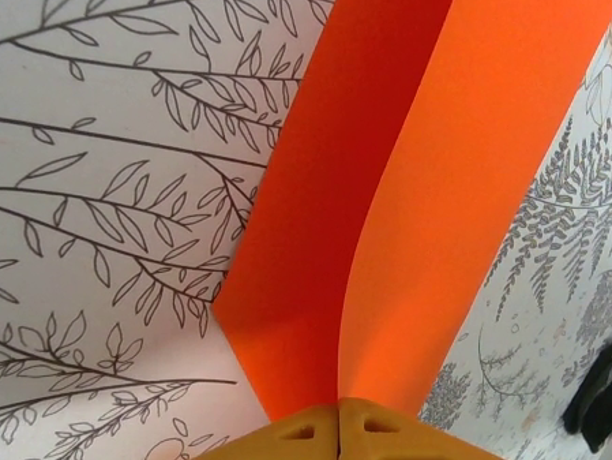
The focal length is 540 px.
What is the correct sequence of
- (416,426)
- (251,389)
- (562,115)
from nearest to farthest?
1. (416,426)
2. (251,389)
3. (562,115)

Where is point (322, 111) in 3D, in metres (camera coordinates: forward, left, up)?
(0.090, -0.003, 0.020)

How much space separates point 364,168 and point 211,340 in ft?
0.154

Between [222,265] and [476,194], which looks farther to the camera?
[476,194]

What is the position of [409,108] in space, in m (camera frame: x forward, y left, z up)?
(0.083, -0.016, 0.019)

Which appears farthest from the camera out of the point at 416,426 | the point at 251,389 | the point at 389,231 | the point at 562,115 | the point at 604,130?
the point at 604,130

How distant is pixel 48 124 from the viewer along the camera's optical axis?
0.231ft

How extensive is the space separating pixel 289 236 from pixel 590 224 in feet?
0.592

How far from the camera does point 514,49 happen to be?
0.114 m

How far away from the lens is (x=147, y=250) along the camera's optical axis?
0.088m

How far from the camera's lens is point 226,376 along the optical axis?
0.114m

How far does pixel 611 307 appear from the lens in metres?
0.311

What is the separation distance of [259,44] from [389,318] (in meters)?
0.061

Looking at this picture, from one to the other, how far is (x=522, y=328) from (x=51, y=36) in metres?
0.209

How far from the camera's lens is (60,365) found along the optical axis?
87mm

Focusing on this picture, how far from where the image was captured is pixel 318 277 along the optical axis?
0.091 metres

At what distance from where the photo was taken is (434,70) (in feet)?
0.306

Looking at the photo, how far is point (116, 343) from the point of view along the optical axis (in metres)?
0.092

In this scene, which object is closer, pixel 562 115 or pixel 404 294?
pixel 404 294

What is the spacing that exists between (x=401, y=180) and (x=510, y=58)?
0.043 meters

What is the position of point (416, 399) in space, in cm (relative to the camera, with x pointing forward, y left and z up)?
(14.6, -3.0, -4.6)

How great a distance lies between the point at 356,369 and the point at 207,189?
0.047m

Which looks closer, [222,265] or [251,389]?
[222,265]
